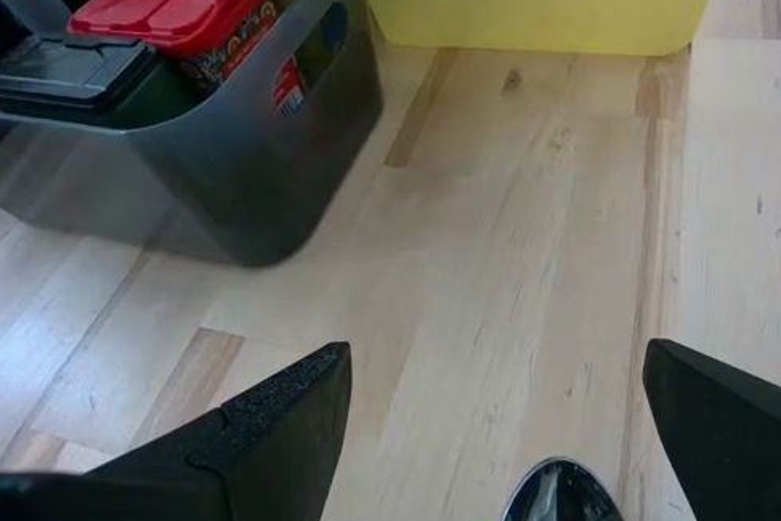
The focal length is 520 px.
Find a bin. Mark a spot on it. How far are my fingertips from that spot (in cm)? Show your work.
Where the fingertips would meet: at (500, 363), depth: about 11.0 cm
Bin: at (234, 167), depth: about 17.9 cm
Forward = object depth - fingertip depth = 17.9 - 11.0 = 6.9 cm
Right of the fingertips: about -8.5 cm
Down from the fingertips: about -5.5 cm
Straight-line distance = sqrt(forward^2 + right^2 + down^2) = sqrt(6.9^2 + (-8.5)^2 + (-5.5)^2) = 12.3 cm
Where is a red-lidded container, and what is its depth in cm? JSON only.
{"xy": [202, 18], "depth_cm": 17.1}
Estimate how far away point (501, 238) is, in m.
0.208
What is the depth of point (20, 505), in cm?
3.6
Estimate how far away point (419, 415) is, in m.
0.172
